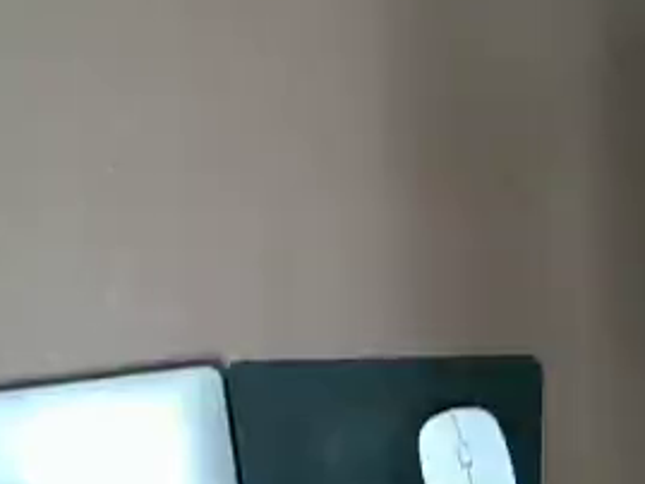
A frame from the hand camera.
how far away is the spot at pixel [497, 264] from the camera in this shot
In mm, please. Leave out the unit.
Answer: 609
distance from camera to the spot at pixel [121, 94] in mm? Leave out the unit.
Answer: 593
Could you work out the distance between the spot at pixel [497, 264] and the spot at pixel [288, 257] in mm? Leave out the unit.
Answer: 136
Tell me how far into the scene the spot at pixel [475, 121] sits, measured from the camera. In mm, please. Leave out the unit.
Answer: 602
